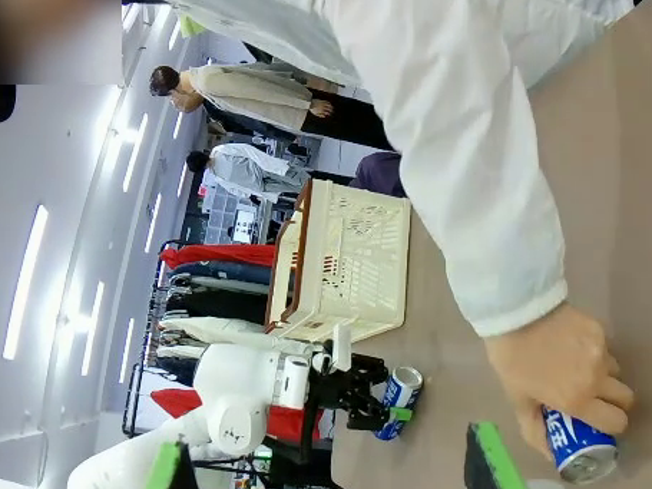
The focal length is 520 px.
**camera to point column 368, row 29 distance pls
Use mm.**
378 millimetres.

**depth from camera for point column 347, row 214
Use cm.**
92.7 centimetres.

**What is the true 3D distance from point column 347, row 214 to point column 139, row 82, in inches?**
194.8 inches.

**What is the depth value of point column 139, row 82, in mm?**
5112 millimetres.

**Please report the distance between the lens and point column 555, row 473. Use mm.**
437 millimetres.

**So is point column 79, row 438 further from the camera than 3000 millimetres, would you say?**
Yes.

